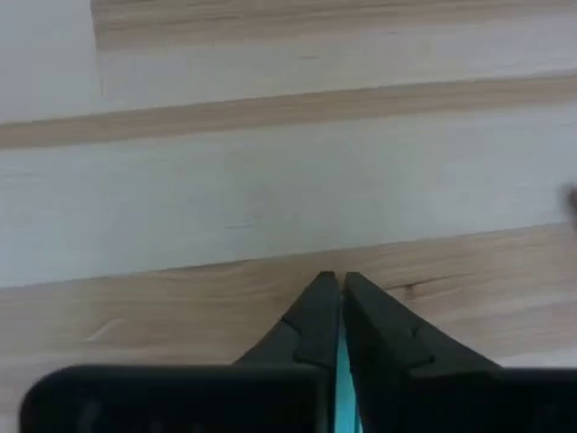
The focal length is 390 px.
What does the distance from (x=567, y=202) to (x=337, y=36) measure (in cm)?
7.9

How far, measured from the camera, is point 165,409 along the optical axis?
37 millimetres

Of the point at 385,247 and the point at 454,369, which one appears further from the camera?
the point at 385,247

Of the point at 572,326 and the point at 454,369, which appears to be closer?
the point at 454,369

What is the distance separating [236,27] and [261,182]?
0.133ft

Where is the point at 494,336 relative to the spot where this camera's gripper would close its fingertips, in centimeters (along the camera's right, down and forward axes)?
(4.4, 1.5, 0.0)

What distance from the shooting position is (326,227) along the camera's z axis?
106 millimetres

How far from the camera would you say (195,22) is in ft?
0.332

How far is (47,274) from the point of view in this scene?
0.343 feet

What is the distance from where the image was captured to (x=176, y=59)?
0.102m

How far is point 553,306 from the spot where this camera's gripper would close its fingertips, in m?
0.062

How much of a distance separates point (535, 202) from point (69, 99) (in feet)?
0.421

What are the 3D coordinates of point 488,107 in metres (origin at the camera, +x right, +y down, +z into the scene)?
(0.055, -0.030, 0.104)

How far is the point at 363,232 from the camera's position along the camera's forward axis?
0.106 m

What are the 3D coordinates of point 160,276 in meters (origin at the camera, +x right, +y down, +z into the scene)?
(-0.034, 0.016, 0.105)

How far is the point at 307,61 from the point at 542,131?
6.8cm

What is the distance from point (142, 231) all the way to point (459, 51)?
9.7 cm

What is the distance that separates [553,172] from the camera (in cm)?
10.6

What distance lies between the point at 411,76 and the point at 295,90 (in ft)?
0.103

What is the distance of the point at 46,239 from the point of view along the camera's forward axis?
4.09 inches

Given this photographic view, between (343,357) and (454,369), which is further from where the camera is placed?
(343,357)

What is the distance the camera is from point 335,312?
0.080 metres

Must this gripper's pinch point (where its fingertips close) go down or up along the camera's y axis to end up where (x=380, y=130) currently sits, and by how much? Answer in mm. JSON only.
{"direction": "up", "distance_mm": 42}

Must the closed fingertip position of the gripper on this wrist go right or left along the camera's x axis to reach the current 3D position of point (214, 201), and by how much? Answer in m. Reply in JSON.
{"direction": "left", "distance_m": 0.034}

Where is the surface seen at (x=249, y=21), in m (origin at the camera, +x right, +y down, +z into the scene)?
(-0.010, -0.051, 0.101)
